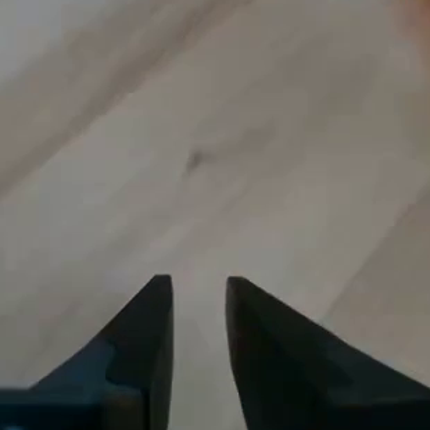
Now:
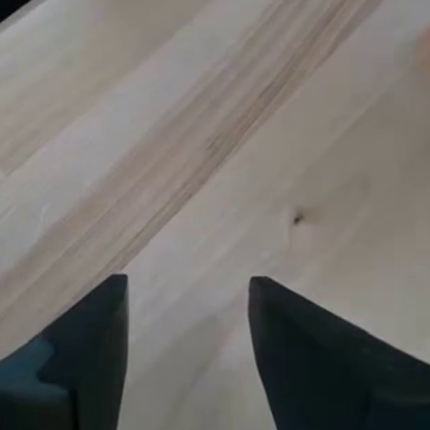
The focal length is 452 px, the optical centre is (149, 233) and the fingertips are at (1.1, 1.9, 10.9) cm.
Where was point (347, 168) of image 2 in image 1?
[250, 116]
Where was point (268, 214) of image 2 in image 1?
[167, 153]
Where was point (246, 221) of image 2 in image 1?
[143, 156]
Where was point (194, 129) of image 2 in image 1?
[97, 56]
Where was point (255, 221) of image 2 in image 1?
[155, 158]
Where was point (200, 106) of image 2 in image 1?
[106, 31]
